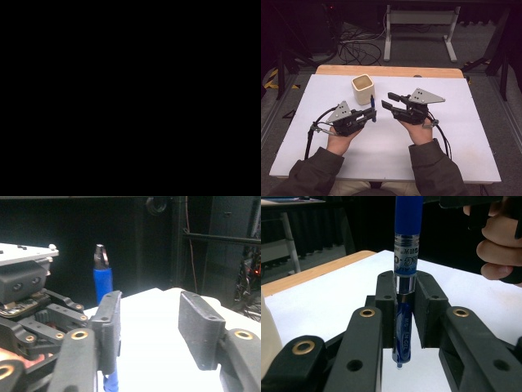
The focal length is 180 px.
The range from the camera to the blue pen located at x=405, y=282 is 92 millimeters.
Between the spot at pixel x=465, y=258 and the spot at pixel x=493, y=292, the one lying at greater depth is the spot at pixel x=465, y=258.
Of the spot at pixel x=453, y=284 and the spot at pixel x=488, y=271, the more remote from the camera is the spot at pixel x=453, y=284.
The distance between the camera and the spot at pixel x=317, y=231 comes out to 2260 millimeters.
